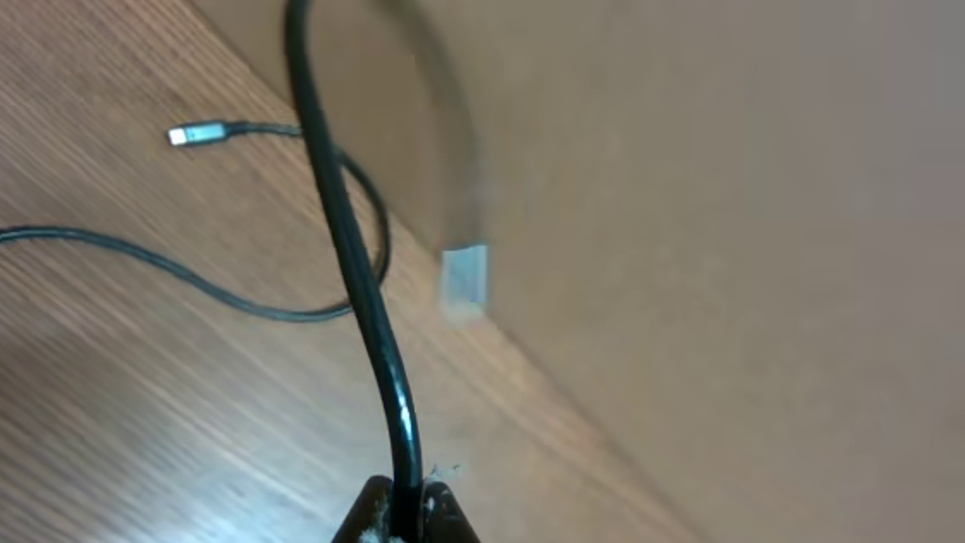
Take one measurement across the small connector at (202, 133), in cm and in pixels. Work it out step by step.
True size ≈ 3.3 cm
Edge pixels: (167, 137), (229, 130)
Size in the image = √((229 - 167)² + (137 - 130)²) = 62 px
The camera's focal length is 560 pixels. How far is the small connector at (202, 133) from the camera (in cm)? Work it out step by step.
Depth = focal length × true size / size in the image = 560 × 3.3 / 62 = 29.8 cm
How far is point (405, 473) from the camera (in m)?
0.10
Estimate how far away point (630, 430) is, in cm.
39.7
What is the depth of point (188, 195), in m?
0.29
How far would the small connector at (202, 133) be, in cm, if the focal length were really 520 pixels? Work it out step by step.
Depth = focal length × true size / size in the image = 520 × 3.3 / 62 = 27.7 cm
